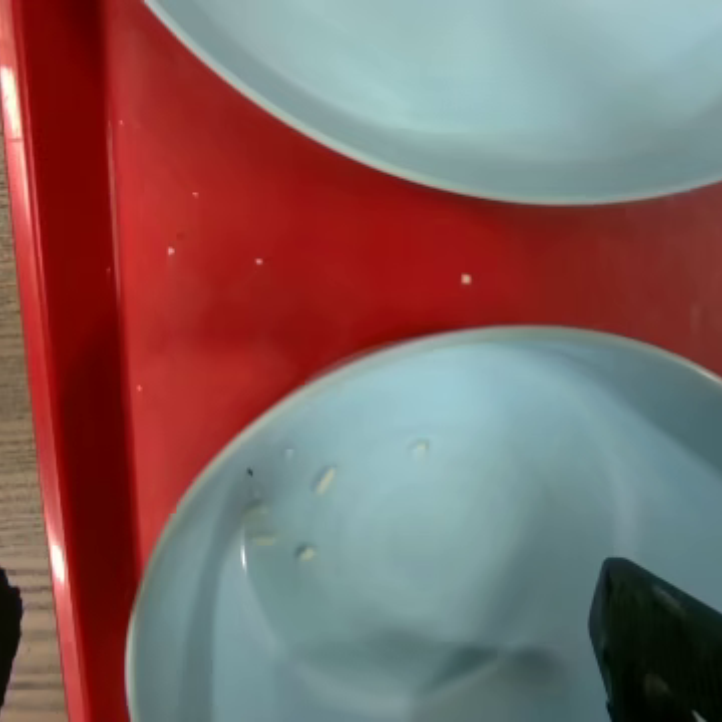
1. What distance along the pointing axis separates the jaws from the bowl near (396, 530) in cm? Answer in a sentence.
I'd say 4.7 cm.
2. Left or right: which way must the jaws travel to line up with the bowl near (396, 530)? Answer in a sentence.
It's right for the bowl near (396, 530).
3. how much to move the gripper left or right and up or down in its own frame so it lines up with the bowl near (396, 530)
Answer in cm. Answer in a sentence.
You'd move 2.2 cm to the right and 2.8 cm down.
